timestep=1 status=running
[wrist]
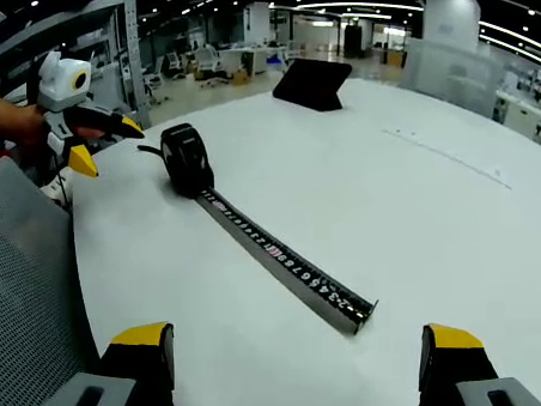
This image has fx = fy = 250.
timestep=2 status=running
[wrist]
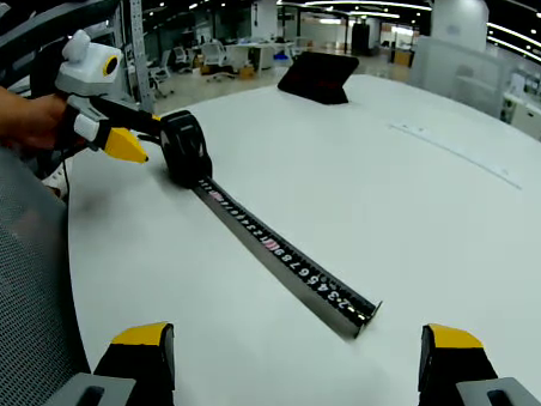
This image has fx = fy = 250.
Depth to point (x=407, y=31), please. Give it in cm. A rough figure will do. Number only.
435

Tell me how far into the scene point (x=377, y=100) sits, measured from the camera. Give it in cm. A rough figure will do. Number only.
62

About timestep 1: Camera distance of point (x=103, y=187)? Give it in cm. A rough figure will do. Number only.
36

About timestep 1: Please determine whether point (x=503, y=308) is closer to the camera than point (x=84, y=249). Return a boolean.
True

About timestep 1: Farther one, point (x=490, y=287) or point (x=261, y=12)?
point (x=261, y=12)

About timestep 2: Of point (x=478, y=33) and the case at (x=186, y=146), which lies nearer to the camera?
case at (x=186, y=146)

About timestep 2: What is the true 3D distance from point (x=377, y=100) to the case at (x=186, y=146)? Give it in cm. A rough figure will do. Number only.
56

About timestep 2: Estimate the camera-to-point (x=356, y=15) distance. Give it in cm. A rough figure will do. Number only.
467

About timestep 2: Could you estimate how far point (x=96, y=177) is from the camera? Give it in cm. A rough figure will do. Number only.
35

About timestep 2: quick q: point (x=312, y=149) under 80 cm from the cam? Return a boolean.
True

